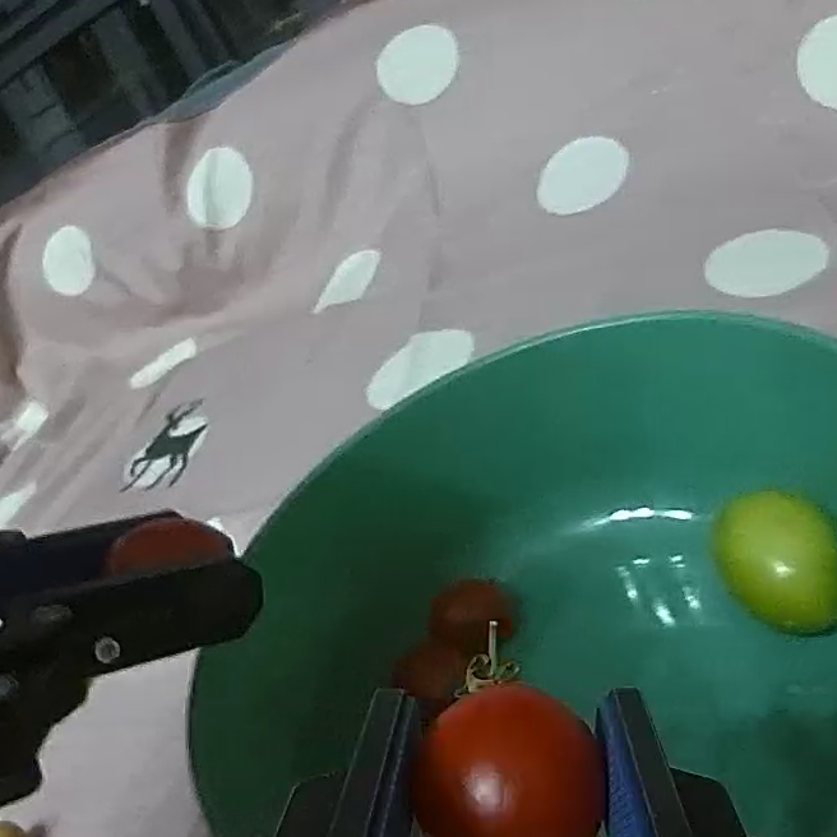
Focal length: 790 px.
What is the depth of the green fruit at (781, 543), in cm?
23.5
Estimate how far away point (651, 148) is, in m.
0.498
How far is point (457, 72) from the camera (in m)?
0.552
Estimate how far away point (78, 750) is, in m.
0.326
